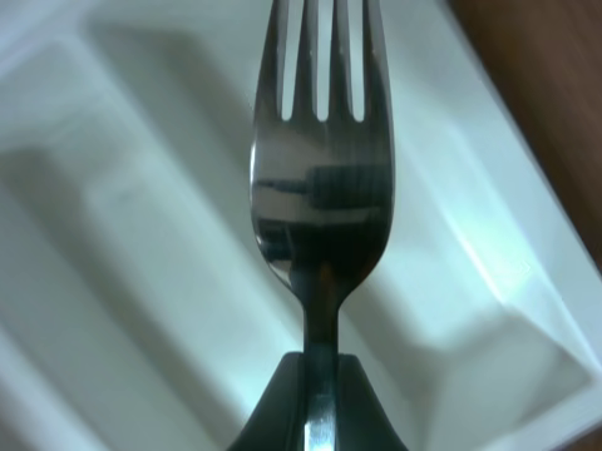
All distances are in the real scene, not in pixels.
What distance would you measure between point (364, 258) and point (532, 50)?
180 mm

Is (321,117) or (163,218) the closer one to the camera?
(321,117)

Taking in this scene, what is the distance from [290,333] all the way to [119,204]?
4.42 inches

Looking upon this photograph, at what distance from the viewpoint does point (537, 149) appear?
0.205 m

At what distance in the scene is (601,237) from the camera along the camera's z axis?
0.210m

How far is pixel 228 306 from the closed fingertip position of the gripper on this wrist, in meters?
0.133

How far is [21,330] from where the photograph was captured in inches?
8.67

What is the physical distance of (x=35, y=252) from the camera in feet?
0.680

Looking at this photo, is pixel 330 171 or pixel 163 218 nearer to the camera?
pixel 330 171

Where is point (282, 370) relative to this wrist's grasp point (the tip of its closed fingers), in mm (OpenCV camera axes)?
(-7, -5, -12)

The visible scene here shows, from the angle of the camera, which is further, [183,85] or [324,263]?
[183,85]

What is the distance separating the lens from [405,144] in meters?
0.204

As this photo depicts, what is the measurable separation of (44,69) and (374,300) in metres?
0.185

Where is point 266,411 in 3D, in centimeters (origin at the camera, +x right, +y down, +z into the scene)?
(-0.6, 3.0, 6.6)

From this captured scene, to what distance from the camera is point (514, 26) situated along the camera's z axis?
0.641ft

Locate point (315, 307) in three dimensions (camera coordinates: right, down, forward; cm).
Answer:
(0.3, 1.7, 8.6)

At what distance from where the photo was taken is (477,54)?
0.197 metres

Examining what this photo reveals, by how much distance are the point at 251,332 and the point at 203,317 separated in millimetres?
27

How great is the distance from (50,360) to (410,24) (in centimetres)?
24.8

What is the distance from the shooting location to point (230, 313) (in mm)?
221

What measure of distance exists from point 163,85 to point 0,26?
0.290ft

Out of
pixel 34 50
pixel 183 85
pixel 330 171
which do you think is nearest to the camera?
pixel 330 171

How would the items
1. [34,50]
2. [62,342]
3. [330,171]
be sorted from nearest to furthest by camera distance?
[330,171] → [34,50] → [62,342]

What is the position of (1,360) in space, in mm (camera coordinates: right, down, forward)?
(-164, 74, 228)

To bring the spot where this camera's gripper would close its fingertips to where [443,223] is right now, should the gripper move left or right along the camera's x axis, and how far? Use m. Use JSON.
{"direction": "right", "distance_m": 0.071}

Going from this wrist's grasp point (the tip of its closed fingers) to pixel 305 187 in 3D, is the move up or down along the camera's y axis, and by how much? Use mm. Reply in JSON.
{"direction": "up", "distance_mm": 42}

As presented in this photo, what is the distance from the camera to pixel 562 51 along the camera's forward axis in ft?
0.644
